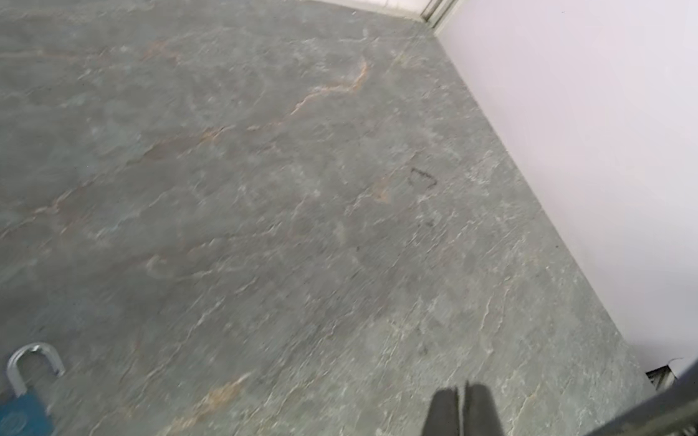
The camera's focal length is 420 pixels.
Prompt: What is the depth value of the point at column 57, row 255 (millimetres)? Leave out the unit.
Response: 330

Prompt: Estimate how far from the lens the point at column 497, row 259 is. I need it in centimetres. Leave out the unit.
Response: 52.8

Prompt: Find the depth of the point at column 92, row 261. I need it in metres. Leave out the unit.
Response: 0.336

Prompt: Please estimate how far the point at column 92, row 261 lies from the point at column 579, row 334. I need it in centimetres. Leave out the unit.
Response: 53.3

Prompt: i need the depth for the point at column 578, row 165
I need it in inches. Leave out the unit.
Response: 24.9

